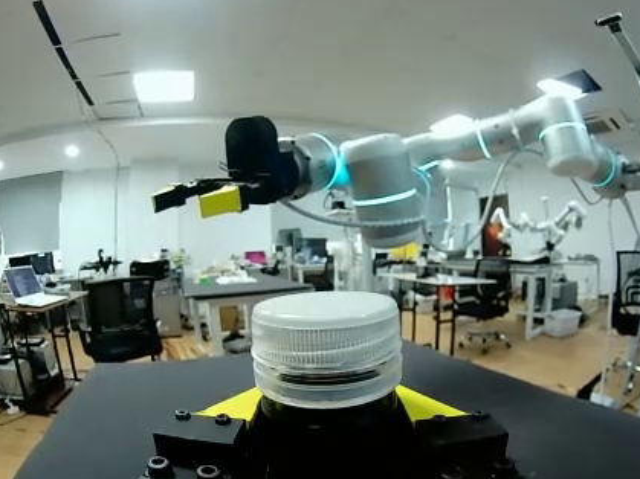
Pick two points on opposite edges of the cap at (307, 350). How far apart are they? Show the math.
Real size ≈ 4.5 cm
Opposite edges: (251, 350), (400, 350)
Size in the image = 400 - 251 = 149 px
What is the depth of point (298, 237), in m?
4.23
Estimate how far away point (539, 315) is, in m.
3.21
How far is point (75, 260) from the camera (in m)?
2.89
